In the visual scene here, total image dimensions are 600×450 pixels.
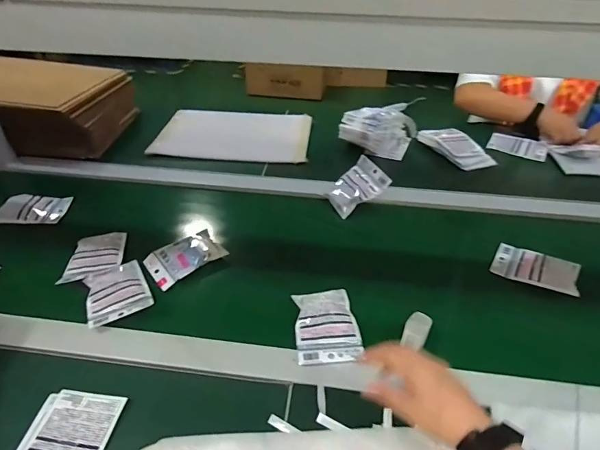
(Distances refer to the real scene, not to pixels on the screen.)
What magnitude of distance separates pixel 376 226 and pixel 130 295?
0.507m

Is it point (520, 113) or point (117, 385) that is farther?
point (520, 113)

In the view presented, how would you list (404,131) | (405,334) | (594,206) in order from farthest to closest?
1. (404,131)
2. (594,206)
3. (405,334)

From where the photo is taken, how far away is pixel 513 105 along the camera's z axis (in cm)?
115.0

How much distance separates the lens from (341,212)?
0.837 metres

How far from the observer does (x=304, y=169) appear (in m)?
0.956

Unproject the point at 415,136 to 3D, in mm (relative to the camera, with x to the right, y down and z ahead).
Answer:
(315, -243, 1069)

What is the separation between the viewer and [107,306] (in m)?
0.622

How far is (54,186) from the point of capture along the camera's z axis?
0.843m

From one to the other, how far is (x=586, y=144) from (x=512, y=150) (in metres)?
0.159

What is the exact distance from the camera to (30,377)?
553mm

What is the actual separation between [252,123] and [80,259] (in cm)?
51.3

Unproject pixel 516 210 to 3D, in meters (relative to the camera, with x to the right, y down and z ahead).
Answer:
(0.486, -0.033, 0.880)

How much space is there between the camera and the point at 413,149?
1.038 m

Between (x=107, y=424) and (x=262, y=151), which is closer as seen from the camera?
(x=107, y=424)

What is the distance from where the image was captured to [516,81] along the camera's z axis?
117.3 cm

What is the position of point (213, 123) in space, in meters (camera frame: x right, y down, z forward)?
(-0.222, -0.261, 1.001)

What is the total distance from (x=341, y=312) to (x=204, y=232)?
0.323 metres

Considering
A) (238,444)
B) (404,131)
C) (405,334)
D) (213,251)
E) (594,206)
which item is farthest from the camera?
(404,131)

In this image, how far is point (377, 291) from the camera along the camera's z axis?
0.834 m

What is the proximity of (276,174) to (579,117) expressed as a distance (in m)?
0.968

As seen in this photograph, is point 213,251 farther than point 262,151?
No

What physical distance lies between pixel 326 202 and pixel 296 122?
0.308m
